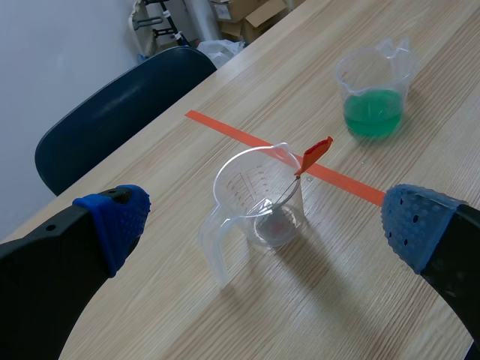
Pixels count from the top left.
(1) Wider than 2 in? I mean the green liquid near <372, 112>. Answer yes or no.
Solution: Yes
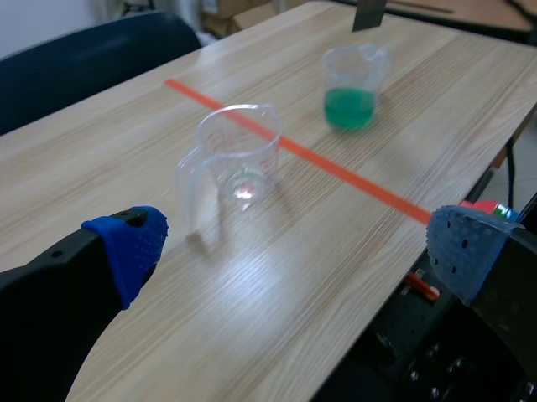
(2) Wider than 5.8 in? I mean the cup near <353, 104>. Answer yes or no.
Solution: No
